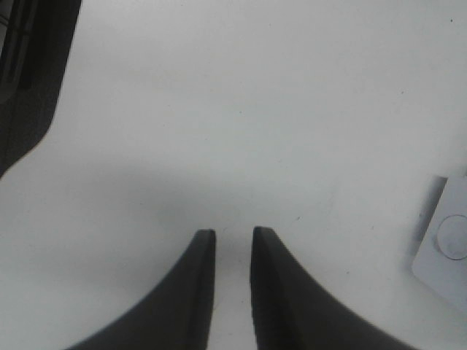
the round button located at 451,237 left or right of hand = right
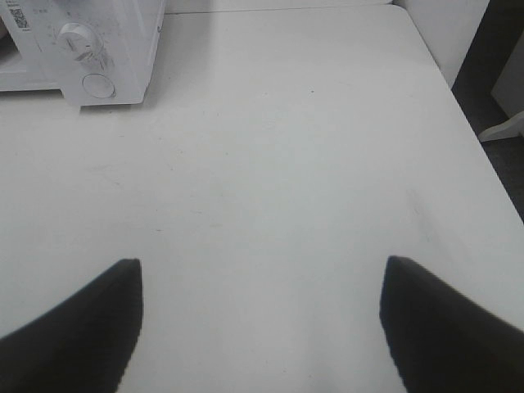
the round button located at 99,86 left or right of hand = left
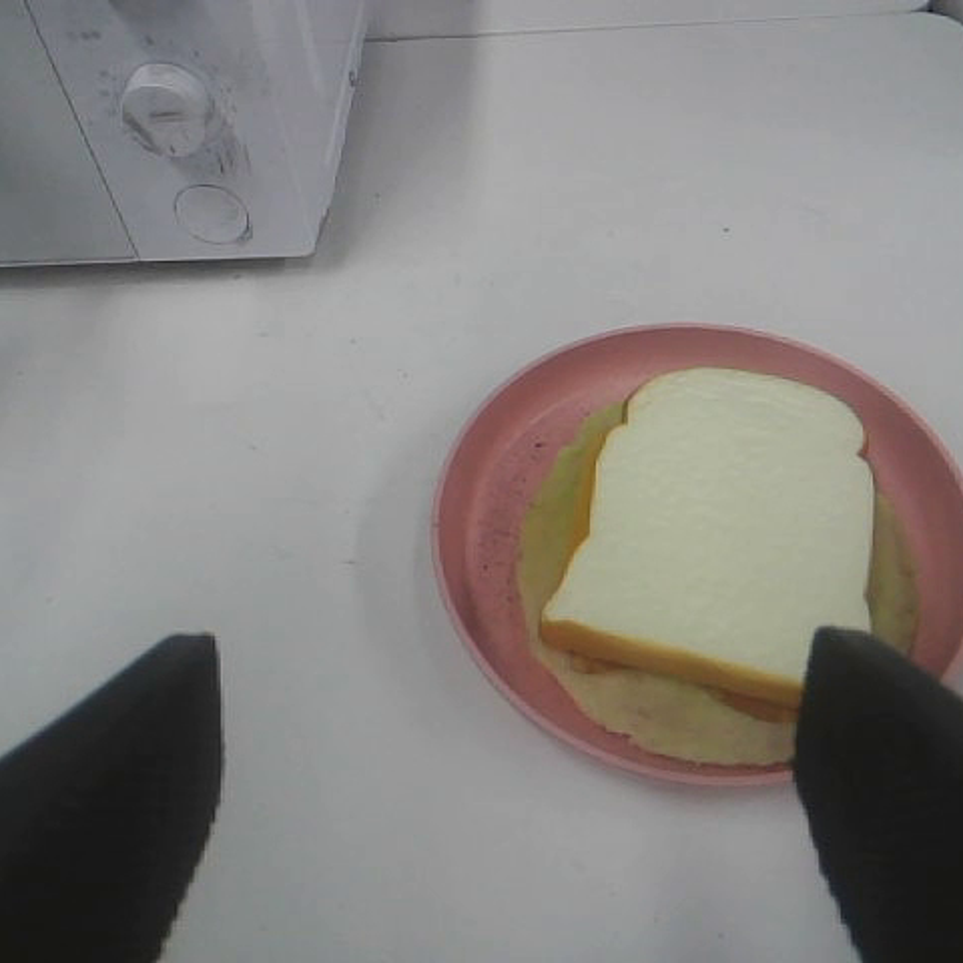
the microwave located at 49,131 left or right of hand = left
